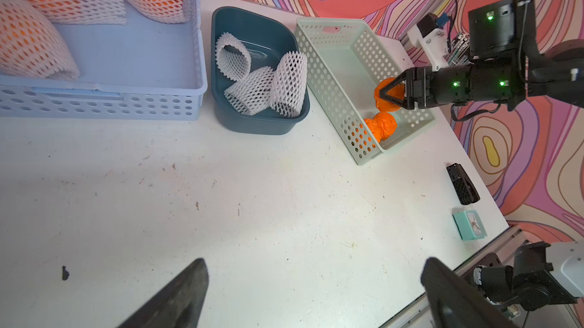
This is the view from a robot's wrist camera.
[request] For alignment with the orange at pixel 385,106, what lateral step should the arm take? In metres, please. Roughly is fine.
[reply] 0.15 metres to the right
[request] How far forward is the orange at pixel 385,106, measured from the fingertips along where the gripper points? In metres, please. Roughly is fine.
[reply] 0.39 metres
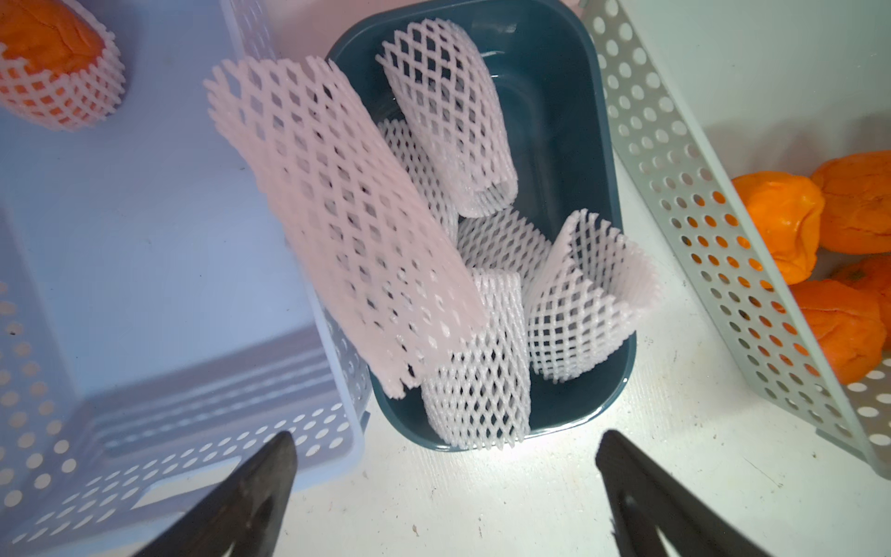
[request] For alignment with the small orange at pixel 781,198, what lateral step should the arm take? In metres, please. Roughly is fine.
[reply] 0.21 metres to the right
[request] How far forward is the small orange at pixel 781,198, measured from the fingertips along where the gripper points? In metres, please. Roughly is fine.
[reply] 0.13 metres
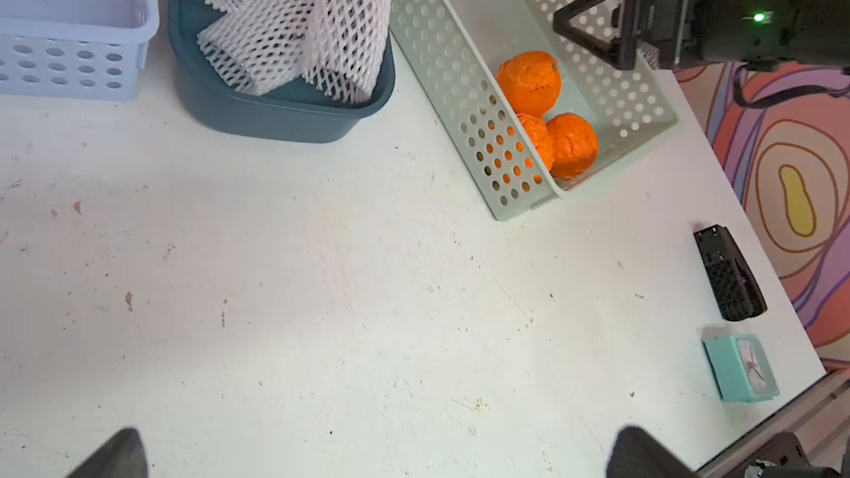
[request] For alignment with the orange at pixel 529,75, what lateral step should the arm take? In metres, please. Roughly is fine.
[reply] 0.15 metres to the right
[request] How far forward is the orange at pixel 529,75, measured from the fingertips along where the gripper points? In metres, please. Roughly is fine.
[reply] 0.41 metres
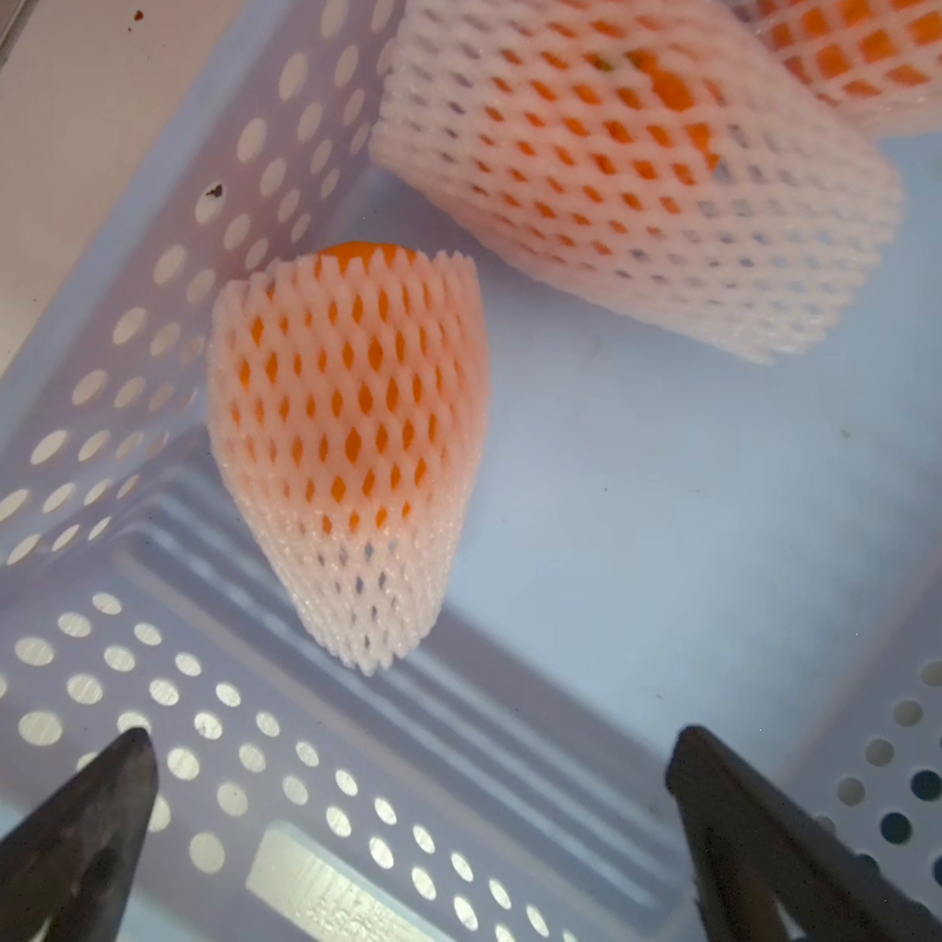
[request] For alignment with the light blue basket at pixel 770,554, what lateral step should the arm take? In metres, please. Roughly is fine.
[reply] 0.12 metres to the right
[request] How far forward is the light blue basket, measured from the fingertips along where the gripper points? In metres, please. Roughly is fine.
[reply] 0.09 metres
